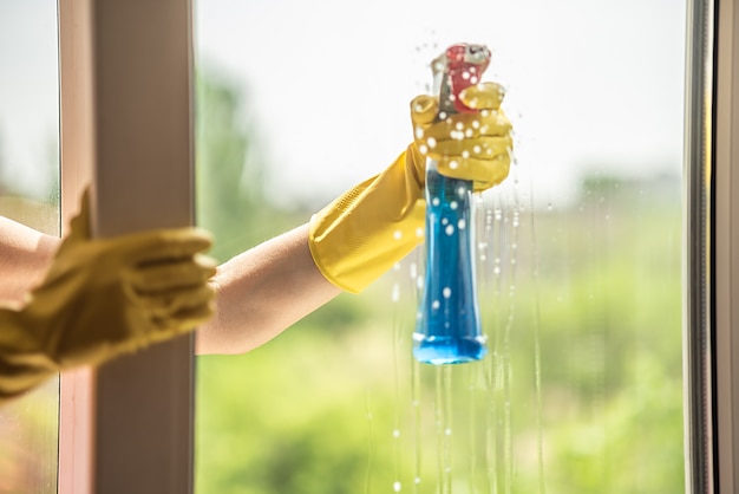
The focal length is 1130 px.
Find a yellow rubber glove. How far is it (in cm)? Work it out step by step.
Position in the image: (400, 189)
Opposite edges: (322, 272), (502, 99)
Size in pixels = √((502 − 322)² + (272 − 99)²) = 250 px
Real size ≈ 21.0 cm
Depth = focal length × real size ÷ size in pixels = 1130 × 21.0 ÷ 250 = 94.9 cm
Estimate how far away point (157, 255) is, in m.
0.756
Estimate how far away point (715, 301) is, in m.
1.094
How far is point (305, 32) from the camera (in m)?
0.971
